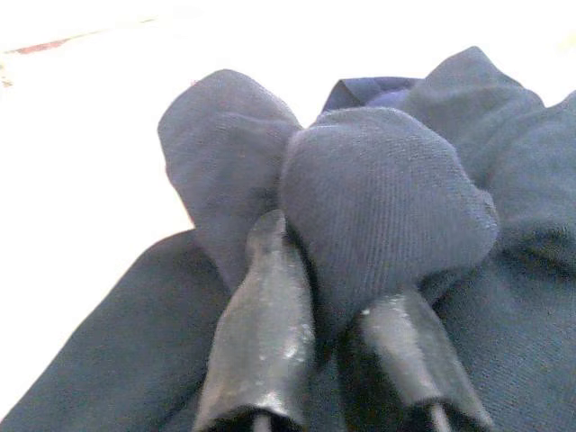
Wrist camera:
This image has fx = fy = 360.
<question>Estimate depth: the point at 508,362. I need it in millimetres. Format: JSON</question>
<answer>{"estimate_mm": 76}</answer>
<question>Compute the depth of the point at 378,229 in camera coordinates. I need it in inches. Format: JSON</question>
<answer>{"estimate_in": 2.4}</answer>
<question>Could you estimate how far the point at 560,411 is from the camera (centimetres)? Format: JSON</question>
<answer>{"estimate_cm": 7.3}</answer>
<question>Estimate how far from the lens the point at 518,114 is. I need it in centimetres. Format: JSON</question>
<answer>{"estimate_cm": 14.1}</answer>
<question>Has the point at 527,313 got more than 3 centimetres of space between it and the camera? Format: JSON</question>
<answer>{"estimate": true}</answer>
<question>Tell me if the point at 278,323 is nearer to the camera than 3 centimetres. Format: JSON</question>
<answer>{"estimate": false}</answer>
